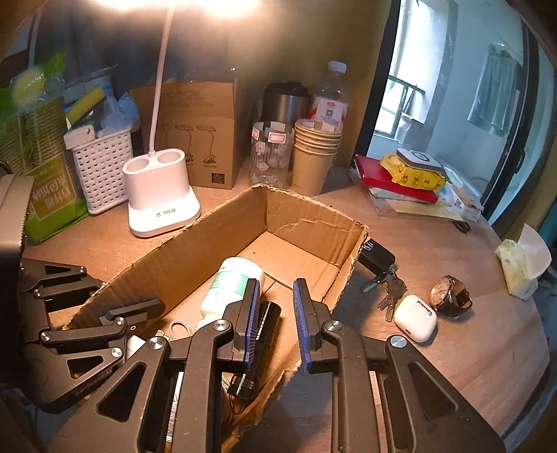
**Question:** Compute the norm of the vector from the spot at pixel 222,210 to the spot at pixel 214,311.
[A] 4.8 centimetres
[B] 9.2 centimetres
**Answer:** B

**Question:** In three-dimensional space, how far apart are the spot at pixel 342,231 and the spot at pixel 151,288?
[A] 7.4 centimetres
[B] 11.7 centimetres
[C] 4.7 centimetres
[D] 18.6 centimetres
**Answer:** D

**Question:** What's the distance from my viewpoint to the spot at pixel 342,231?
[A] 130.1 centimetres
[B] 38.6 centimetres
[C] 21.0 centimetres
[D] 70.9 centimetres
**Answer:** C

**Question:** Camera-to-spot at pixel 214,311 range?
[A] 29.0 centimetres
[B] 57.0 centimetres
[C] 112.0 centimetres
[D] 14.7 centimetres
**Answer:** D

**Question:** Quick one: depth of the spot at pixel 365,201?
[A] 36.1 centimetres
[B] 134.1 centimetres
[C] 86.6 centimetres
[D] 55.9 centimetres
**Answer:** A

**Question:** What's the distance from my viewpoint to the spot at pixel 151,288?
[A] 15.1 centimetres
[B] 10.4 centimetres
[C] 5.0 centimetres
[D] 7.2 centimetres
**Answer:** A

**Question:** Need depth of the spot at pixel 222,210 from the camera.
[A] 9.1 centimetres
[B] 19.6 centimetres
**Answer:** B

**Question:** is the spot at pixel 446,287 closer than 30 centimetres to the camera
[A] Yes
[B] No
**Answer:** A

